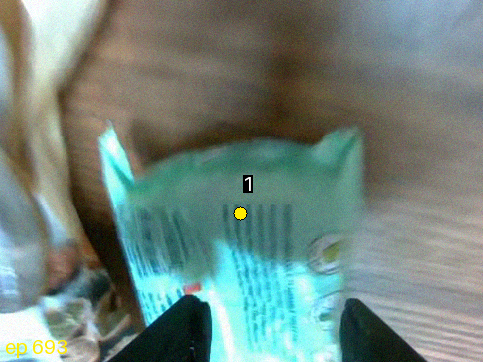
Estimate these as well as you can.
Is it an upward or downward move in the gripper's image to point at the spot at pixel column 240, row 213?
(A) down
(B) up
(B) up
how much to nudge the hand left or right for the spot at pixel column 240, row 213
left by 0.8 cm
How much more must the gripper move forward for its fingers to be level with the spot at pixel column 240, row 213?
1.3 cm
